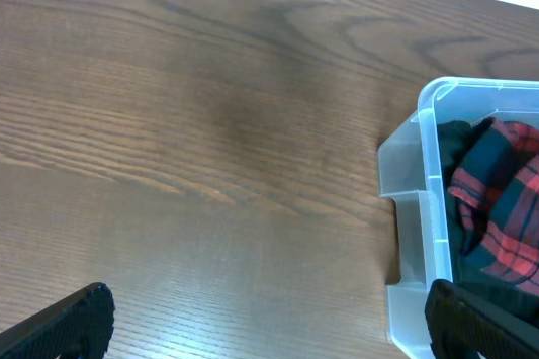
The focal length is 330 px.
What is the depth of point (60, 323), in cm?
7.5
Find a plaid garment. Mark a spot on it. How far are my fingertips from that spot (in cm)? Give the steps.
Where the fingertips would meet: pixel (259, 299), depth ~ 9.5 cm
Plaid garment: pixel (515, 186), depth ~ 29.6 cm
Ahead = object depth - fingertip depth = 29.6 - 9.5 = 20.1 cm
Right of the fingertips ~ 23.1 cm
Down from the fingertips ~ -3.0 cm
Distance = sqrt(ahead**2 + right**2 + down**2) = sqrt(20.1**2 + 23.1**2 + (-3.0)**2) = 30.8 cm
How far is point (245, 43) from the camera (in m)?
0.411
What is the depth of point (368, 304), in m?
0.370
